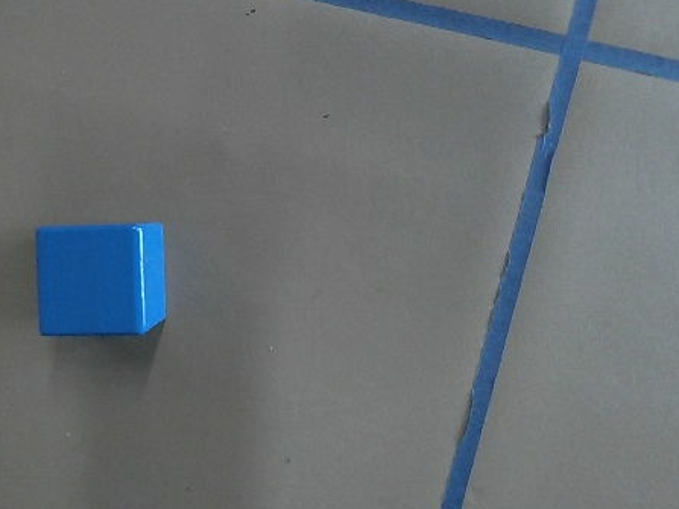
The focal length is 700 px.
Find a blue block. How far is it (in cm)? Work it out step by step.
Location: (99, 271)
Edges: (99, 226), (103, 335)
Size in pixels = √((103 − 99)² + (335 − 226)²) = 109 px
Real size ≈ 4.9 cm
Depth = focal length × real size ÷ size in pixels = 700 × 4.9 ÷ 109 = 31.5 cm
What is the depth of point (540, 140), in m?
0.35
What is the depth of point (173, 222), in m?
0.36
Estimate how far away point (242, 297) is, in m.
0.36
